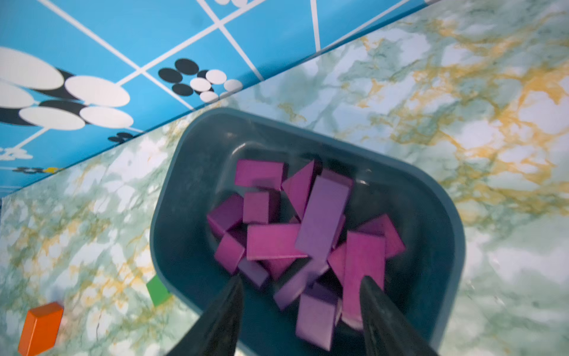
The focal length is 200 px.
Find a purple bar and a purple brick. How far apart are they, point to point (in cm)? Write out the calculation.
Purple bar: at (249, 267), depth ≈ 19.4 cm
Purple brick: at (329, 195), depth ≈ 16.3 cm
Gap across the image ≈ 10.0 cm
Depth gap = 19.4 − 16.3 = 3.1 cm
Straight-line distance = √(gap across the image² + depth gap²) = √(10.0² + 3.1²) = 10.5 cm
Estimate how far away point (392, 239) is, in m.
0.16
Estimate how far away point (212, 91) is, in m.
0.28
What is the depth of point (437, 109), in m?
0.19
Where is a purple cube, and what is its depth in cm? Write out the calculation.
Position in the image: (226, 217)
Edges: (219, 204), (236, 226)
Span in the image = √((236 − 219)² + (226 − 204)²) = 28 px
Real span ≈ 3.1 cm
Depth = focal length × real span ÷ span in the image = 200 × 3.1 ÷ 28 = 22.1 cm
